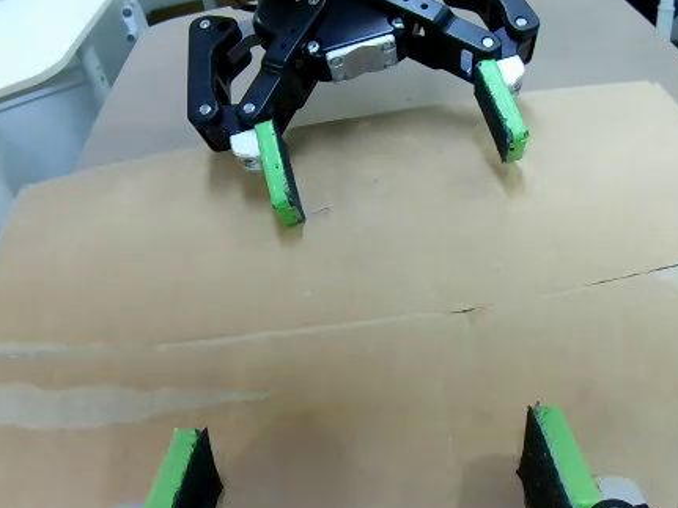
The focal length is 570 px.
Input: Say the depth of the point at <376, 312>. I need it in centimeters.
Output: 19.0 cm
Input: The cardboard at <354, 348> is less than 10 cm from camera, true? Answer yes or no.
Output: No
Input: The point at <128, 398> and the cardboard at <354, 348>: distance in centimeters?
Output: 7.8 cm
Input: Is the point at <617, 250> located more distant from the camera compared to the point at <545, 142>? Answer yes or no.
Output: No
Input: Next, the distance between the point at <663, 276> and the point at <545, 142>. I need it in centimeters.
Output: 8.6 cm
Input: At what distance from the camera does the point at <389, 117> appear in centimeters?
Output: 27.4 cm
